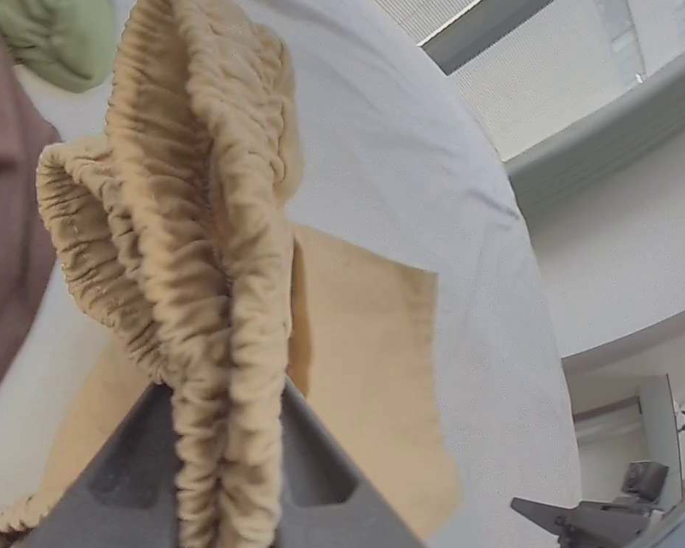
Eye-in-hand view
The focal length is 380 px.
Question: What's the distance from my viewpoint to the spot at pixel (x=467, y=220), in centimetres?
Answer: About 73.4 cm.

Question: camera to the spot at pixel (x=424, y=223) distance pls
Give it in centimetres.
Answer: About 55.3 cm.

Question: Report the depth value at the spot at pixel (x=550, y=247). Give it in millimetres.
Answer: About 1977 mm.

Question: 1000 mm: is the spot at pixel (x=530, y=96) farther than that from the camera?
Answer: Yes.

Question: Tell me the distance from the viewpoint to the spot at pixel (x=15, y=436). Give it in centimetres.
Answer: About 13.1 cm.

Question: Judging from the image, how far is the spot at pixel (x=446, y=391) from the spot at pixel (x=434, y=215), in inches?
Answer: About 10.2 in.

